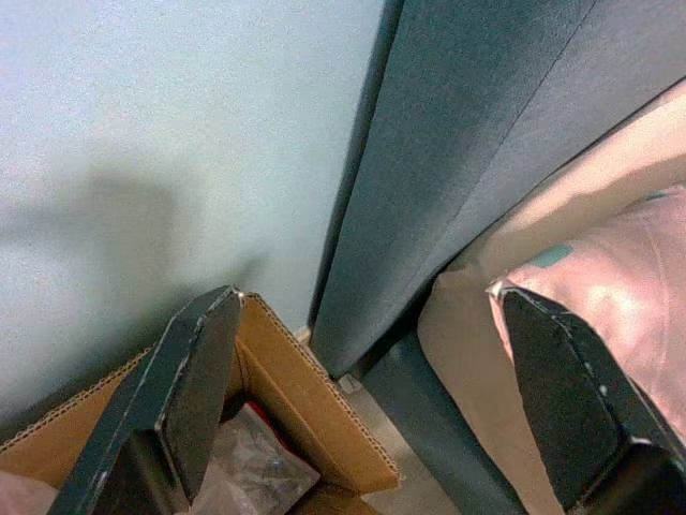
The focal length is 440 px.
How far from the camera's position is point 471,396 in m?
0.503

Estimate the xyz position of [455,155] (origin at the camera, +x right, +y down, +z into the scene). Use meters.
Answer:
(0.072, -0.066, 0.288)

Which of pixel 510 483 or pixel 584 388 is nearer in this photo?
pixel 584 388

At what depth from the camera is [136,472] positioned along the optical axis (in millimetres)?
67

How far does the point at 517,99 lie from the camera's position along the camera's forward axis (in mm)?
235

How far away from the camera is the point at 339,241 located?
1.702 feet

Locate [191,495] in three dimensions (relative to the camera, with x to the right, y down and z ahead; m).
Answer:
(-0.028, 0.043, 0.078)

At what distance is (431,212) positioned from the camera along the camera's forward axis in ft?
1.118

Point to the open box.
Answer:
[306,402]

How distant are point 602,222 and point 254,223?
323 mm

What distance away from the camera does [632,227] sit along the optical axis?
14.87 inches

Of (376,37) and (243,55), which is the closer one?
(243,55)

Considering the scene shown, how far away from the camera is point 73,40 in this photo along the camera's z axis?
0.158 m

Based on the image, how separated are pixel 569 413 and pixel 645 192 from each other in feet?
1.563

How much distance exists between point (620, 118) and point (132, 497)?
43.6 centimetres

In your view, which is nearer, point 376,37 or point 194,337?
point 194,337

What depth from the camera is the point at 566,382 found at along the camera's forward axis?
82 millimetres

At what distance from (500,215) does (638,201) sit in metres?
0.149
